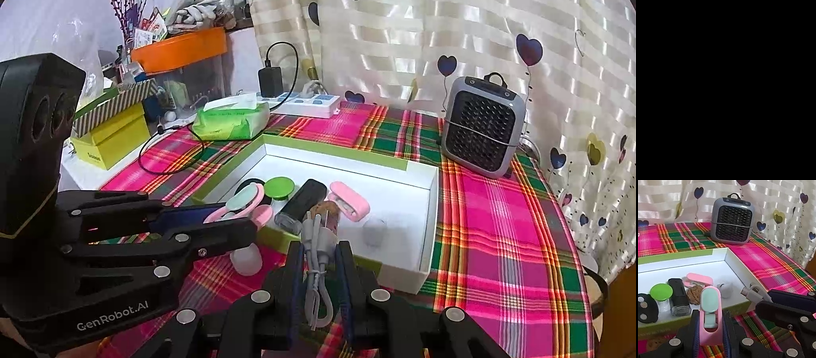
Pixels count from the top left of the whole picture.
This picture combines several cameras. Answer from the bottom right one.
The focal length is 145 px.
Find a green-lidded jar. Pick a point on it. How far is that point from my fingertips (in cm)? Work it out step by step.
Where the fingertips would meet: pixel (709, 314), depth ≈ 13.1 cm
Green-lidded jar: pixel (661, 292), depth ≈ 19.9 cm
Forward = object depth - fingertip depth = 19.9 - 13.1 = 6.8 cm
Right of the fingertips ≈ -7.0 cm
Down from the fingertips ≈ -1.2 cm
Total distance = √(forward² + right² + down²) = √(6.8² + (-7.0)² + (-1.2)²) = 9.8 cm
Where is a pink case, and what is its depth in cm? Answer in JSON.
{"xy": [699, 279], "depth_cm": 24.3}
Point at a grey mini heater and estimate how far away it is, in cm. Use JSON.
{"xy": [732, 222], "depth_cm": 37.2}
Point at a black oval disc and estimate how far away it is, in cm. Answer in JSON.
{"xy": [644, 308], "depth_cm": 18.3}
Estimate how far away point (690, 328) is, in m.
0.094
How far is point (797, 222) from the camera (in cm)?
74.5
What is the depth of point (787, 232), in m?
0.767
